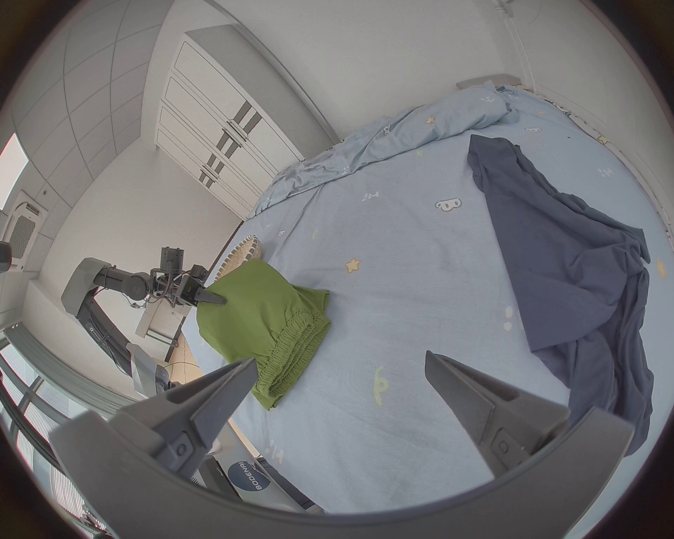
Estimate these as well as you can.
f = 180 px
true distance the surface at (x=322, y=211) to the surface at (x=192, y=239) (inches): 124.5
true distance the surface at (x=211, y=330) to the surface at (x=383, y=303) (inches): 13.0
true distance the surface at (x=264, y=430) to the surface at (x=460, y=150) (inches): 32.0
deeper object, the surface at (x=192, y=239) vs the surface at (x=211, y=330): surface at (x=192, y=239)
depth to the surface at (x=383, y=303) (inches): 11.5
